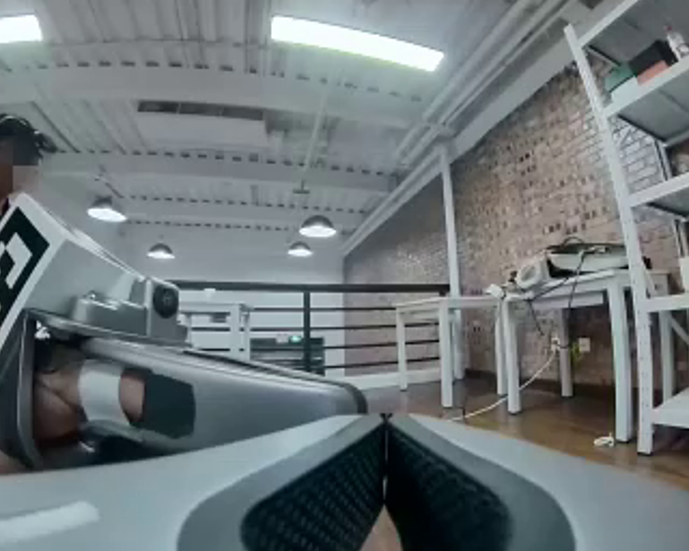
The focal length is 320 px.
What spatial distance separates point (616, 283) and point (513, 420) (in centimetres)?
89.5

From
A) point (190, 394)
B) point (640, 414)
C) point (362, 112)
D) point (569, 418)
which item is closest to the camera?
point (190, 394)

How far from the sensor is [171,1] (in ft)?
5.936

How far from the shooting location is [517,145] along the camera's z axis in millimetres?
2233

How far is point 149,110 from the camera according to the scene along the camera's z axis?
2.845 meters

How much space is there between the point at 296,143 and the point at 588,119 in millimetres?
2979

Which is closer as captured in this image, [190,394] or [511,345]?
[190,394]

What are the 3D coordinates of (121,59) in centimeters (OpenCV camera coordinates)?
(-198.9, -180.6, 226.6)

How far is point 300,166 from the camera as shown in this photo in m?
4.086

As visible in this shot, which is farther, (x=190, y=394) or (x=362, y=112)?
(x=362, y=112)

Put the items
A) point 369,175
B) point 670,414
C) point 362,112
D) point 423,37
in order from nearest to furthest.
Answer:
1. point 670,414
2. point 423,37
3. point 362,112
4. point 369,175

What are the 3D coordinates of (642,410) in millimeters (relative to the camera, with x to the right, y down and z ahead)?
(1050, 511, 841)

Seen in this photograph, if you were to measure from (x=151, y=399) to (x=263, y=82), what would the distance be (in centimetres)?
306.4

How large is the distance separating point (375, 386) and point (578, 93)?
8.902 ft

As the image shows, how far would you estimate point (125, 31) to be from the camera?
6.555 feet

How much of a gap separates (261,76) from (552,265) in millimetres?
2705

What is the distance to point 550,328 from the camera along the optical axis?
1.894 meters

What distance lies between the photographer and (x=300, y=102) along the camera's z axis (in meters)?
2.639

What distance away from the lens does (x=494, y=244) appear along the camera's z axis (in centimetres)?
253.3

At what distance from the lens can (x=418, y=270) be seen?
3.740m

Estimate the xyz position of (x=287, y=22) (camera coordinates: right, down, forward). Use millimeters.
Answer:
(-373, -1439, 1589)

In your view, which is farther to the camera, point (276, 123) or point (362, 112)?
point (276, 123)

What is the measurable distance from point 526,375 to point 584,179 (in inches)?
56.33
